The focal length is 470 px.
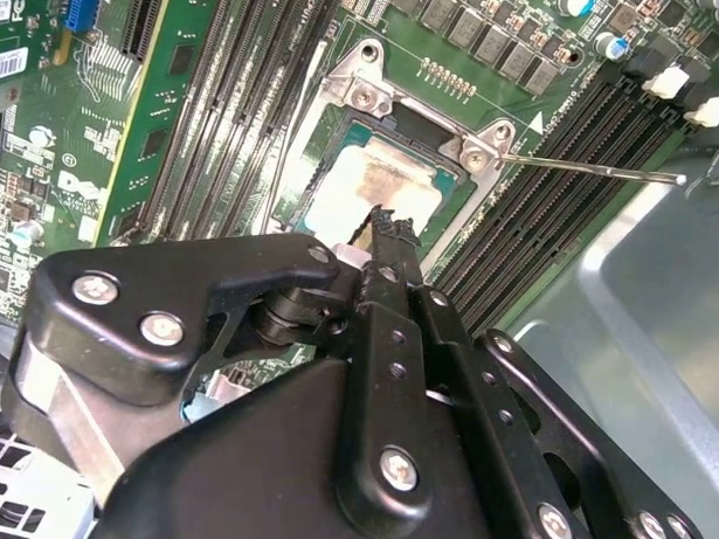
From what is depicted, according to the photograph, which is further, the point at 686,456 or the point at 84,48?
the point at 84,48

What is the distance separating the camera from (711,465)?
0.412ft

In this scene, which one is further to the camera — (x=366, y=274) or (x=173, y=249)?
(x=366, y=274)

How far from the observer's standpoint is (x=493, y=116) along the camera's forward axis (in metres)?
0.166

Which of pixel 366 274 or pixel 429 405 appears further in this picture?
pixel 366 274

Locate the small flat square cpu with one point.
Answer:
(361, 188)

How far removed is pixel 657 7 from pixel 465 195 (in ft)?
0.276

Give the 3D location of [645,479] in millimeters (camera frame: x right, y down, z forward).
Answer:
(58, 42, 93)

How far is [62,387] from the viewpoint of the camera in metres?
0.065

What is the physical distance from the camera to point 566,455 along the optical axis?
0.100 m

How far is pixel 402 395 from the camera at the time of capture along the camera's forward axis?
0.076 meters

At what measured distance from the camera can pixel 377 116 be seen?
0.164 metres

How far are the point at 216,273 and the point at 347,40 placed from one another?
0.103 metres

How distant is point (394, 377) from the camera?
79 millimetres

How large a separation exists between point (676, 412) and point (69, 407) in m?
0.158

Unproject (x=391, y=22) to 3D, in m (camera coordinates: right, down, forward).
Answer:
(0.010, -0.080, 0.149)

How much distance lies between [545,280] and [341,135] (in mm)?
110

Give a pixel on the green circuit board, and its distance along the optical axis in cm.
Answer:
[157,130], 15.0 cm

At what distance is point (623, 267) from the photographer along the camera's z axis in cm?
18.3
